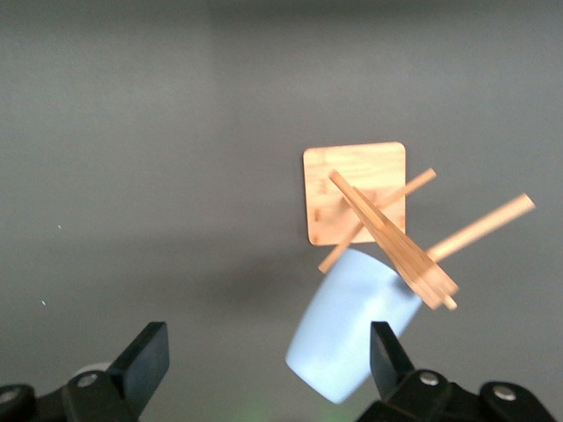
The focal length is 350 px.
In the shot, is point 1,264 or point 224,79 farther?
point 1,264

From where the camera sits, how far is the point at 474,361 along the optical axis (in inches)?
25.08

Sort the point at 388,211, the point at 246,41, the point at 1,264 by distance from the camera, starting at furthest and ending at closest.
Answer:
the point at 1,264, the point at 388,211, the point at 246,41

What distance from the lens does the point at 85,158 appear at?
56.6 centimetres

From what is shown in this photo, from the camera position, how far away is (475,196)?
0.570 metres

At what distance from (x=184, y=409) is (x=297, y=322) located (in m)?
0.289

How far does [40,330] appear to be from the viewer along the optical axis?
63.6 centimetres

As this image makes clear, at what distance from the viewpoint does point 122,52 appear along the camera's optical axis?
1.735 feet

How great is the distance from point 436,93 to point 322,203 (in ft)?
0.816

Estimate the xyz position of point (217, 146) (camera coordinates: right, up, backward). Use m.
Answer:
(-0.103, 0.104, -0.558)

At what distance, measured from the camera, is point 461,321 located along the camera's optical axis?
620 mm

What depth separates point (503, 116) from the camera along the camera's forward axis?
54.0 centimetres

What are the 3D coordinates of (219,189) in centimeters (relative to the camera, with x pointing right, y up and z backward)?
(-10.2, 3.6, -57.3)

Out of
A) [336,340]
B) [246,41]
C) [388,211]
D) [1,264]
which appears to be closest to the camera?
[336,340]

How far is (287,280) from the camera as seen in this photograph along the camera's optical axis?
607mm

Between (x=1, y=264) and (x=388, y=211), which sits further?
(x=1, y=264)

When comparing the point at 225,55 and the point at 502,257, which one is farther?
the point at 502,257

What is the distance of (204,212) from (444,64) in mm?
447

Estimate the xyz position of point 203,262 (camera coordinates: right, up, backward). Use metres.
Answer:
(-0.136, -0.089, -0.602)

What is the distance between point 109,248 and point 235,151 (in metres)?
0.281

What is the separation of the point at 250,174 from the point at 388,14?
32.1 centimetres

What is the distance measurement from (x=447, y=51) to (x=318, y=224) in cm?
33.4

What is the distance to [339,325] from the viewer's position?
26.2cm
